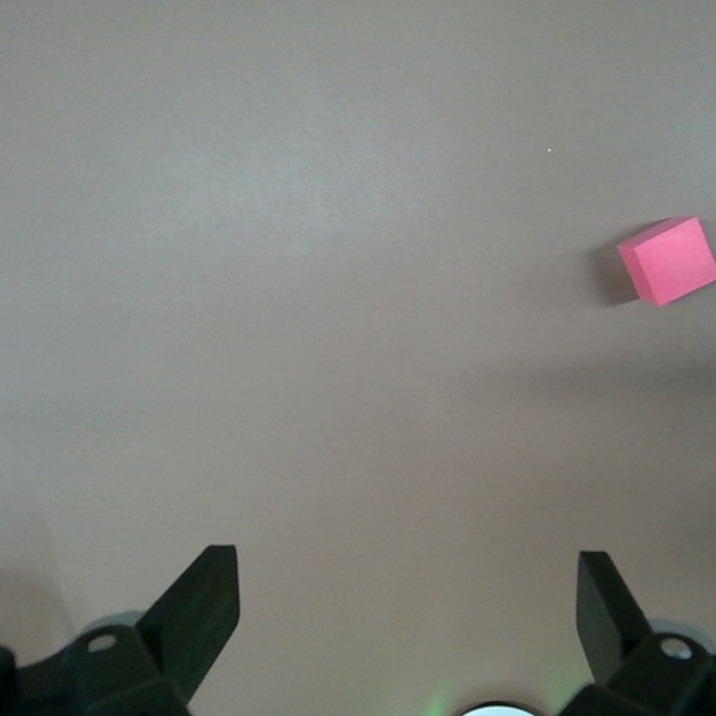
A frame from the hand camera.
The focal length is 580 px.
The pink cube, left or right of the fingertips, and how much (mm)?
The left-right offset of the pink cube with respect to the end effector is 209 millimetres to the right.
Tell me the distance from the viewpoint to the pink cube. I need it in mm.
In this image, the depth of the pink cube is roughly 508 millimetres.
